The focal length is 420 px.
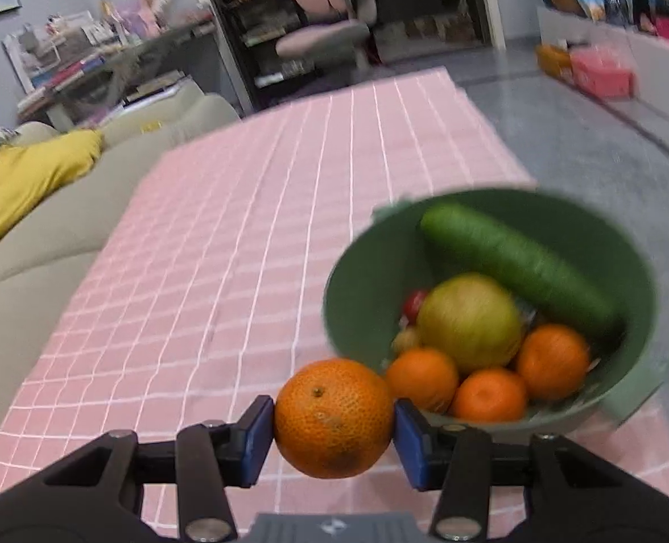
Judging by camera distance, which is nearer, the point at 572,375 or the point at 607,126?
the point at 572,375

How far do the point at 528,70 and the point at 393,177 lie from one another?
2042mm

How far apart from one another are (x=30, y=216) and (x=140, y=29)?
1755mm

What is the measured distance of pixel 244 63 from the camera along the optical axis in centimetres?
248.4

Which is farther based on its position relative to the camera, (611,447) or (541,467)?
(611,447)

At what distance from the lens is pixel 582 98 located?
1.567 m

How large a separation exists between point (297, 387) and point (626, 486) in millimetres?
100

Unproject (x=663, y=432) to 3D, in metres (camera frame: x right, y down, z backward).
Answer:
(0.206, 0.095, -0.193)

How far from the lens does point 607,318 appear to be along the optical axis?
0.213m

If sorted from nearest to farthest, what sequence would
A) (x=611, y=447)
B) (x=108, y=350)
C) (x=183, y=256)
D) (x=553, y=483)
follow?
(x=553, y=483) → (x=611, y=447) → (x=108, y=350) → (x=183, y=256)

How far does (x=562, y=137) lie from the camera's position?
4.354 ft

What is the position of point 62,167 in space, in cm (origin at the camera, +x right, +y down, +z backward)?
(-79.9, -32.4, -105.3)

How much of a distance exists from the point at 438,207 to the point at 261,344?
183 mm

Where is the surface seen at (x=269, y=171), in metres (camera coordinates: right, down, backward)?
(-0.099, -0.154, -0.641)

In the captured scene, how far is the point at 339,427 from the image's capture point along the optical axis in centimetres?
12.1

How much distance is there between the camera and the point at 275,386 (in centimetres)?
31.7

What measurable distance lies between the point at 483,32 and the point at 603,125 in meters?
1.710

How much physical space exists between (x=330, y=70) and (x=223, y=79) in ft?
2.296

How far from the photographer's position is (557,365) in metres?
0.218

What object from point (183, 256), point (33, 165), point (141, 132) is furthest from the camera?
point (141, 132)

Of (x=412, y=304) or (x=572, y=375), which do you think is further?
(x=412, y=304)

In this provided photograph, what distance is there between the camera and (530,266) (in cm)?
24.3

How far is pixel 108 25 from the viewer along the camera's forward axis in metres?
1.886
